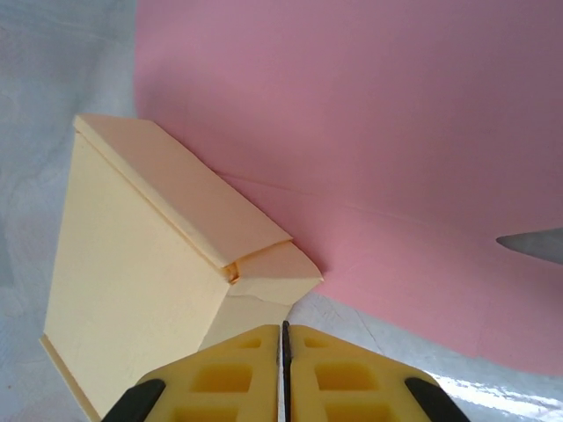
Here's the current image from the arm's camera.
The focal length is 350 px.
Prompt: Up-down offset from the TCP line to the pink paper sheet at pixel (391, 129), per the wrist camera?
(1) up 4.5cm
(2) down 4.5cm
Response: 1

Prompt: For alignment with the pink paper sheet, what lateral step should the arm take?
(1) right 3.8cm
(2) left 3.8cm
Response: 1

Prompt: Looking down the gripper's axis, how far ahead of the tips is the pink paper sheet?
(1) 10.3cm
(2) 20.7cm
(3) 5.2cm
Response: 3

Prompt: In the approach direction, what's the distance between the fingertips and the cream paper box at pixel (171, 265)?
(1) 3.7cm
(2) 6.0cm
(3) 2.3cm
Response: 1

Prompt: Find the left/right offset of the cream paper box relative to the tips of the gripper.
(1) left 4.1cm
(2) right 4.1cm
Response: 1

